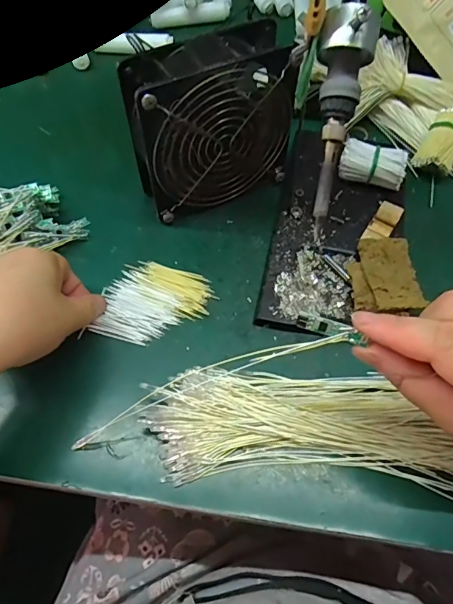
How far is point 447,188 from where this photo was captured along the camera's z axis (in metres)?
0.390

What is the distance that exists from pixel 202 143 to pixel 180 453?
0.214 meters

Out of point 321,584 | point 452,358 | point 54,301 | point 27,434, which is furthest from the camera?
point 321,584

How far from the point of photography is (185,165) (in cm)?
32.5

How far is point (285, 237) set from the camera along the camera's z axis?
348 mm

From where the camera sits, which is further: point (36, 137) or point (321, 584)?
point (36, 137)

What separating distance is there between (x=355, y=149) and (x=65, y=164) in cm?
26.4

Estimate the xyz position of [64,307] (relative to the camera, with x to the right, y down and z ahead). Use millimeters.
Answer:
(-98, 3, 265)

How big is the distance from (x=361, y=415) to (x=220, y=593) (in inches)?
7.01

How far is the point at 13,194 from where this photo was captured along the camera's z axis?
0.331 m

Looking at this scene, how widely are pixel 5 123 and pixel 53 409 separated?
30.0 cm

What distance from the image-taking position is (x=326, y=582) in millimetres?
327

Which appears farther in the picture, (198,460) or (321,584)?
(321,584)

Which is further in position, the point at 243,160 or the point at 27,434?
the point at 243,160

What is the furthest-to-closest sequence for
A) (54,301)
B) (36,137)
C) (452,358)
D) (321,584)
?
(36,137)
(321,584)
(54,301)
(452,358)

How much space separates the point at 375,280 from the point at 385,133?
0.606 ft

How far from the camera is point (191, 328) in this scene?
320 millimetres

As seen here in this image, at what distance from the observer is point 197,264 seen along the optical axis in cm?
34.8

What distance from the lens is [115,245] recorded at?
1.184ft

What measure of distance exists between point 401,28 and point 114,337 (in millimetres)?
384

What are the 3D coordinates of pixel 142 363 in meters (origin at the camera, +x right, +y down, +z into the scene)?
(-0.060, 0.043, 0.311)

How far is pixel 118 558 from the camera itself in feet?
1.258

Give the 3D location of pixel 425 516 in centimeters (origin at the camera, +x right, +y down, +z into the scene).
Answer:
(11.9, 12.8, 26.2)
